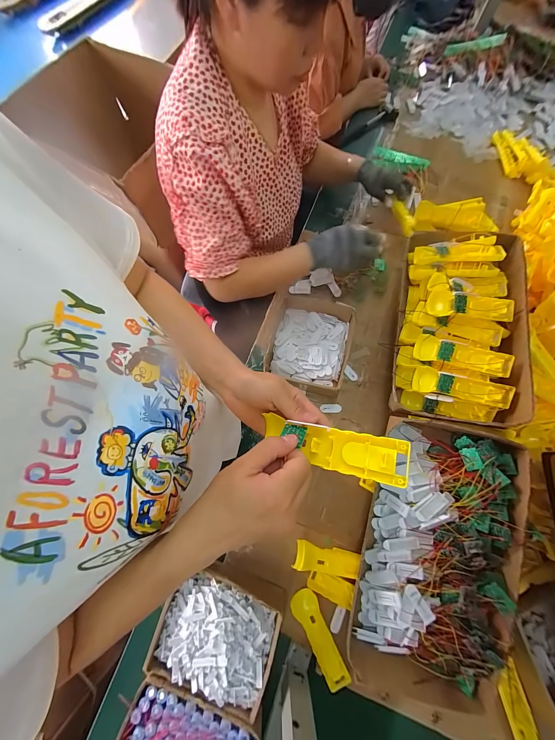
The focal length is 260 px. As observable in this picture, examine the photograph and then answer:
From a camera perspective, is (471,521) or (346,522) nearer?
(471,521)

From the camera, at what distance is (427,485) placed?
0.46m

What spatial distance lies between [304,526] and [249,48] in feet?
2.70

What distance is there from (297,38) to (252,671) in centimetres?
95.5

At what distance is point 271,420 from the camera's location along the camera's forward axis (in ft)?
1.04

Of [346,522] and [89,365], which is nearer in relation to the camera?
[89,365]

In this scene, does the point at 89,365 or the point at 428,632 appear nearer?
the point at 89,365

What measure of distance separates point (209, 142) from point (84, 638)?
61.6 centimetres

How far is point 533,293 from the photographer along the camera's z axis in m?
0.65

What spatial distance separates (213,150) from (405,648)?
2.810 ft

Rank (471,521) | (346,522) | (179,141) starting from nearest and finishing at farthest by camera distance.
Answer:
(179,141)
(471,521)
(346,522)

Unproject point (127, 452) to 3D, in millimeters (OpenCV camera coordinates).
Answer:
(-116, 64, 203)

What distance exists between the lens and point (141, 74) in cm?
92.1

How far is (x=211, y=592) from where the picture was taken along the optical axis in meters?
0.47

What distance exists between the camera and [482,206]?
705 mm

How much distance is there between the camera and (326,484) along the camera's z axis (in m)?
0.57

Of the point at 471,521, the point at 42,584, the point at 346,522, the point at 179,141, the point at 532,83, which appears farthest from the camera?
the point at 532,83

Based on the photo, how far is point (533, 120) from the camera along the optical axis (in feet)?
2.78

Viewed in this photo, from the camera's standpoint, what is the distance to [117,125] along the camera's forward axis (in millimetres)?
1139

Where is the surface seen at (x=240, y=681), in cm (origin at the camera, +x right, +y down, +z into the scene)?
(-6.1, 50.7, 42.6)

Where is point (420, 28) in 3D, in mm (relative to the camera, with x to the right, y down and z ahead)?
(533, -1271, 975)

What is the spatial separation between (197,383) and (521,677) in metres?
0.74
